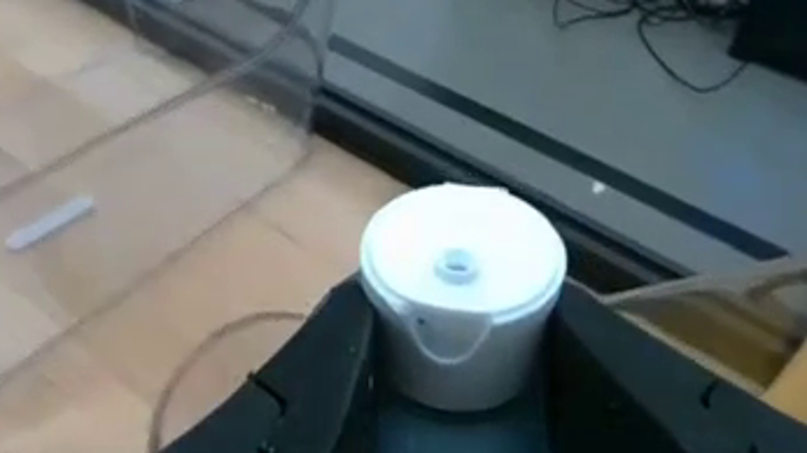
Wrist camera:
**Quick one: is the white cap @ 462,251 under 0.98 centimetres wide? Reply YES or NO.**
NO

